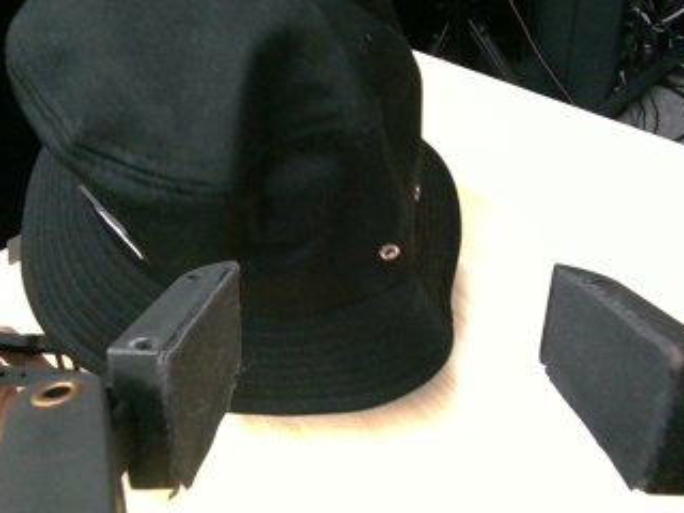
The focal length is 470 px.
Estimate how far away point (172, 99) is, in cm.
15.2
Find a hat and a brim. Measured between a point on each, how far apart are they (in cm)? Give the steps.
Hat: pixel (225, 112), depth ≈ 15.1 cm
Brim: pixel (338, 360), depth ≈ 23.6 cm
Offset in the image plane ≈ 10.6 cm
Depth offset = 23.6 − 15.1 = 8.5 cm
Total distance = √(offset in the image plane² + depth offset²) = √(10.6² + 8.5²) = 13.6 cm
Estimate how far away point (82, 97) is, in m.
0.157
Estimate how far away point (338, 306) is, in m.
0.221
